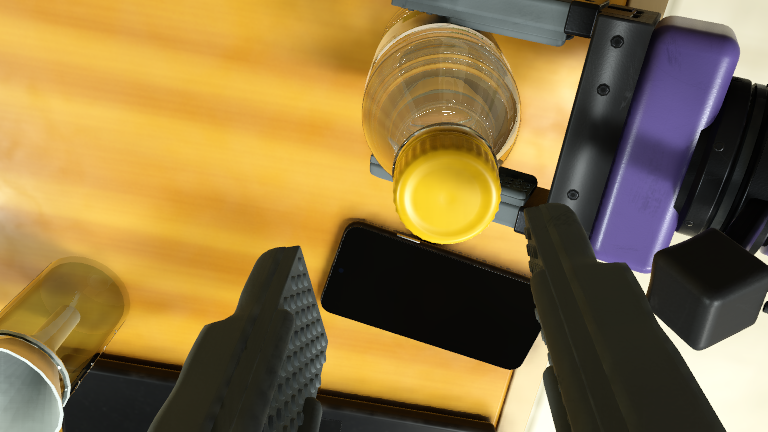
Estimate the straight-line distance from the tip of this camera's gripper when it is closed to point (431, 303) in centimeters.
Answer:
29.5

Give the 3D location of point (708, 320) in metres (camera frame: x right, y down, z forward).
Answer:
(0.089, 0.029, 0.179)

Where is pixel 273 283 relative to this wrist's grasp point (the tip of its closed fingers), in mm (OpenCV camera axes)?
(-31, -1, -18)

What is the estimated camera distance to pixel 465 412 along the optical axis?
0.494 metres

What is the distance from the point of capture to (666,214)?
0.247m

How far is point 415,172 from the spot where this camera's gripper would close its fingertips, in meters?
0.039

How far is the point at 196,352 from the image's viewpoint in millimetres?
116

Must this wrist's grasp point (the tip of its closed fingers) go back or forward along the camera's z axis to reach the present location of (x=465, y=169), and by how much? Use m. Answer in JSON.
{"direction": "forward", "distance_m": 0.028}

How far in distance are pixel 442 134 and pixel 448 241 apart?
0.102 feet

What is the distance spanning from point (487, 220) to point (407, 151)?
3.1 cm

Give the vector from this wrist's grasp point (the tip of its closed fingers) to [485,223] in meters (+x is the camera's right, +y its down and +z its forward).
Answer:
(0.021, -0.012, 0.034)

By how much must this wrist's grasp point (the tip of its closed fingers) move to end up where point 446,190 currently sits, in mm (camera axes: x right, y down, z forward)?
(9, -22, 31)

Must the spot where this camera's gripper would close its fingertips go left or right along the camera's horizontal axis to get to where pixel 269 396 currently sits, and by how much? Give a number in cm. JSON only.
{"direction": "left", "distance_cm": 2.7}

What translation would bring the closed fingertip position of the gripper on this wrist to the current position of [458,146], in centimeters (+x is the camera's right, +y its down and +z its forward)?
(1.2, -3.4, 2.7)

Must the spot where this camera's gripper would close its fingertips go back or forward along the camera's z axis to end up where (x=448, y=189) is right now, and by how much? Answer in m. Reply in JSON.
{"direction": "forward", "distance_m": 0.031}

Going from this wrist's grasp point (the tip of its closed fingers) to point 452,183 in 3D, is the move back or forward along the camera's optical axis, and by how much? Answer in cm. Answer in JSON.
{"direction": "forward", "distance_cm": 3.0}

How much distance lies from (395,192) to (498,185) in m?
0.029

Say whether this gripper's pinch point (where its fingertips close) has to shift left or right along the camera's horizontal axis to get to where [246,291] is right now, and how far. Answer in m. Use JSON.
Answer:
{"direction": "left", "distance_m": 0.037}

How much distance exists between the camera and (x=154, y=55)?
39.0 cm

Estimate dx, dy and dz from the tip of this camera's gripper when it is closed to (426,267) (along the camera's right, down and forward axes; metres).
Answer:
(0.020, 0.020, 0.279)
